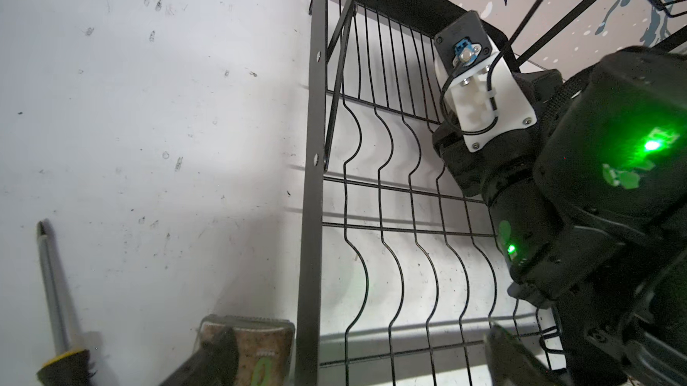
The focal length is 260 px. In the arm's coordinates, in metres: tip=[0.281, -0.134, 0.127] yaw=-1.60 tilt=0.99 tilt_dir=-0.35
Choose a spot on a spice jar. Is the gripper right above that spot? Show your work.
Spice jar: at (260, 372)
Going straight down, the gripper lands at: (289, 332)
Gap right in the picture ≈ -0.024 m
Gap up in the picture ≈ -0.017 m
Picture right, in the arm's axes = (cos(yaw), sin(yaw)) = (cos(-1.60), sin(-1.60)) = (-0.029, -1.000)
Picture up, in the arm's axes = (-sin(yaw), cos(yaw)) = (1.000, -0.029)
Move = gap right × picture right + gap up × picture up = -0.024 × (-0.029, -1.000) + (-0.017) × (1.000, -0.029) = (-0.016, 0.024) m
New position = tip + move = (0.281, -0.134) + (-0.016, 0.024) = (0.265, -0.110) m
Length of the move = √((-0.016)² + 0.024²) = 0.029 m
Lined up (within 0.02 m)? 0.029 ≥ 0.02, so no
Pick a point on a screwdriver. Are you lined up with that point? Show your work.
Screwdriver: at (57, 303)
Going straight down, the gripper lands at: (289, 332)
Gap right in the picture ≈ -0.129 m
Gap up in the picture ≈ 0.015 m
Picture right, in the arm's axes = (cos(yaw), sin(yaw)) = (cos(-1.60), sin(-1.60)) = (-0.029, -1.000)
Picture up, in the arm's axes = (-sin(yaw), cos(yaw)) = (1.000, -0.029)
Move = gap right × picture right + gap up × picture up = -0.129 × (-0.029, -1.000) + 0.015 × (1.000, -0.029) = (0.019, 0.129) m
New position = tip + move = (0.281, -0.134) + (0.019, 0.129) = (0.300, -0.005) m
Length of the move = √(0.019² + 0.129²) = 0.130 m
Lined up (within 0.02 m)? 0.130 ≥ 0.02, so no
